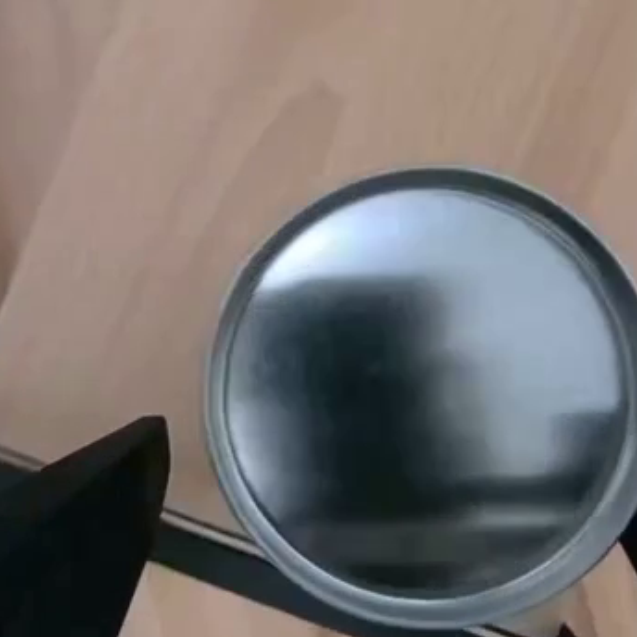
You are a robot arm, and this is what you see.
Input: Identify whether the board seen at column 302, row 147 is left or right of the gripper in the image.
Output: Left.
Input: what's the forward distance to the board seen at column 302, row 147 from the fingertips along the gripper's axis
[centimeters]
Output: Roughly 10.3 cm.
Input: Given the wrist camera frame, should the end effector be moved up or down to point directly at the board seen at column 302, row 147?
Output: Up.
